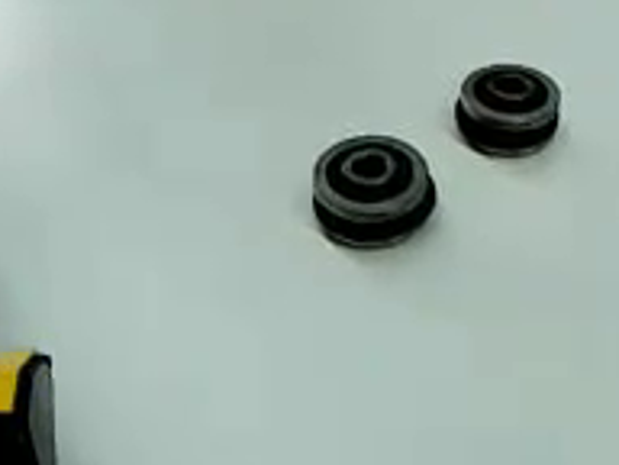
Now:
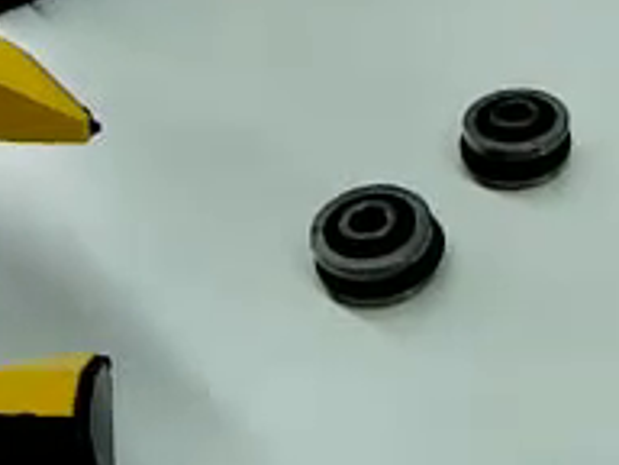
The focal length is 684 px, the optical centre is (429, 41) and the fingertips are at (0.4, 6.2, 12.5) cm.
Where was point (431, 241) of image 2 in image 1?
[424, 195]
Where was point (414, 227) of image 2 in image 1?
[411, 179]
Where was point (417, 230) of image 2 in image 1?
[413, 182]
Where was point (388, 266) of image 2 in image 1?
[384, 212]
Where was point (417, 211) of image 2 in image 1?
[415, 164]
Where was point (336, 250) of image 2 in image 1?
[336, 190]
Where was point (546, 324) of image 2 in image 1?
[526, 286]
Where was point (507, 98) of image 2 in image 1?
[504, 71]
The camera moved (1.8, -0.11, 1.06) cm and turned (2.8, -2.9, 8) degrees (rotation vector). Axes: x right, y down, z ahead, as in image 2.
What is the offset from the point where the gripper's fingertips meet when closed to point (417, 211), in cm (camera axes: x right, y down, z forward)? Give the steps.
Match in image 1: (415, 164)
Lens distortion: small
With the camera's turn undone = (415, 164) rotated by (-2.8, 2.9, -8) degrees = (469, 197)
Disparity in x = 469 − 417 = 52 px
Pixels from centre = 469 − 429 = 40 px
Depth = (focal length × move right − pixels from centre × move ahead) / disparity = (684 × 1.8 − 40 × 1.06) / 52 = (1231.2 − 42.4) / 52 = 1188.8 / 52 = 22.9 cm
Right of the camera = (x − centre x) × depth / focal length = (417 − 429) × 22.9 / 684 = -0.4 cm
Down from the camera = (y − centre y) × depth / focal length = (211 − 41) × 22.9 / 684 = 5.7 cm
From the fingertips = (right, down, depth) − fingertips = (-0.4, 5.7, 22.9) − (0.4, 6.2, 12.5) = (-0.8, -0.5, 10.4) cm
Between the fingers? no
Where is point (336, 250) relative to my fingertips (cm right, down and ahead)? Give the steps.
Match in image 1: (336, 190)
Lens distortion: small
With the camera's turn undone = (336, 190) rotated by (-2.8, 2.9, -8) degrees = (394, 234)
Disparity in x = 394 − 336 = 58 px
Pixels from centre = 394 − 429 = -35 px
Depth = (focal length × move right − pixels from centre × move ahead) / disparity = (684 × 1.8 − (-35) × 1.06) / 58 = (1231.2 − (-37.1)) / 58 = 1268.3 / 58 = 21.9 cm
Right of the camera ≈ -3.1 cm
Down from the camera ≈ 6.9 cm
From the fingertips = (right, down, depth) − fingertips = (-3.1, 6.9, 21.9) − (0.4, 6.2, 12.5) = (-3.5, 0.7, 9.4) cm
Between the fingers? no
